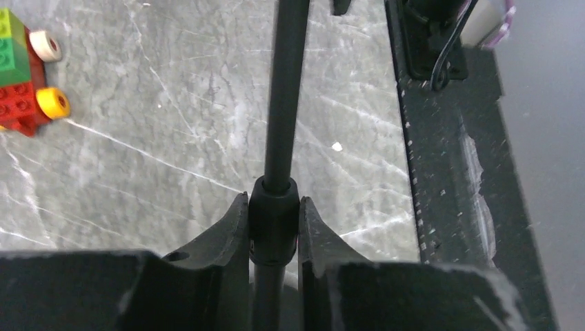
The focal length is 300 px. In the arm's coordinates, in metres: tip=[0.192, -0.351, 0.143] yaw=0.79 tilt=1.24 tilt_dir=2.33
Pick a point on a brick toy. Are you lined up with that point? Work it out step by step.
Brick toy: at (33, 103)
Going straight down, the gripper lands at: (279, 202)
Gap right in the picture ≈ -0.210 m
Gap up in the picture ≈ 0.103 m
Picture right, in the arm's axes = (cos(yaw), sin(yaw)) = (cos(0.79), sin(0.79)) = (0.704, 0.710)
Picture up, in the arm's axes = (-sin(yaw), cos(yaw)) = (-0.710, 0.704)
Move = gap right × picture right + gap up × picture up = -0.210 × (0.704, 0.710) + 0.103 × (-0.710, 0.704) = (-0.221, -0.077) m
Target = tip + move = (0.192, -0.351) + (-0.221, -0.077) = (-0.029, -0.428) m
Length of the move = √((-0.221)² + (-0.077)²) = 0.234 m
Lined up (within 0.02 m)? 0.234 ≥ 0.02, so no
